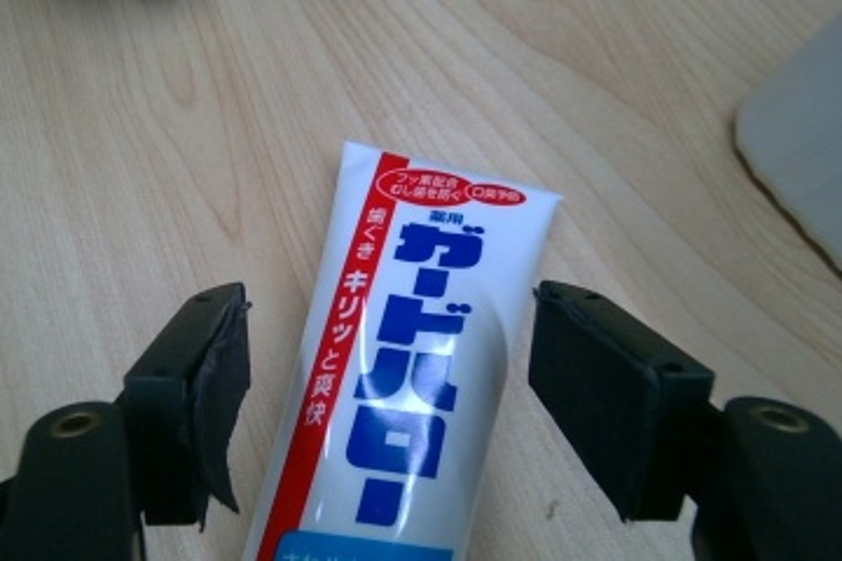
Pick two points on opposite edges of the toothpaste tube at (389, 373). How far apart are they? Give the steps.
True span ≈ 4.4 cm
Edge pixels: (301, 352), (499, 400)
Apparent span = √((499 − 301)² + (400 − 352)²) = 204 px
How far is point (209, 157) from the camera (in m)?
0.15
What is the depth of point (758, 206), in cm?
15.1
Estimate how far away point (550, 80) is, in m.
0.17
